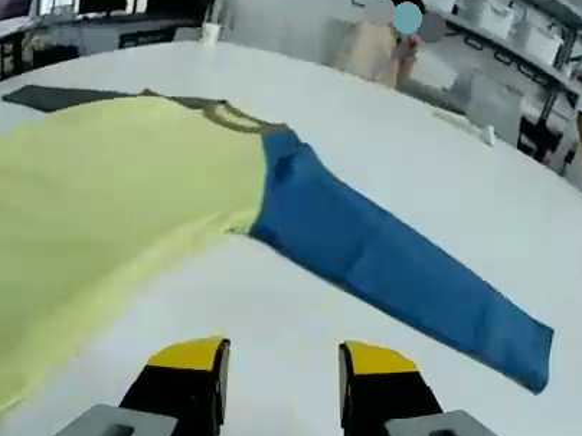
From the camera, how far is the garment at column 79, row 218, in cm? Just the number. 20.9
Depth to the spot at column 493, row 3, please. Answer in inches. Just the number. 54.3
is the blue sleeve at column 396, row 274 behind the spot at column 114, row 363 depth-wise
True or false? true
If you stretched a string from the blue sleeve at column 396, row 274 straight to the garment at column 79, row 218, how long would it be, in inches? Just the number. 10.7
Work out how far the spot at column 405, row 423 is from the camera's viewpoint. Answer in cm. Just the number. 5.9
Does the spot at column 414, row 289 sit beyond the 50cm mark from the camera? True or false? false
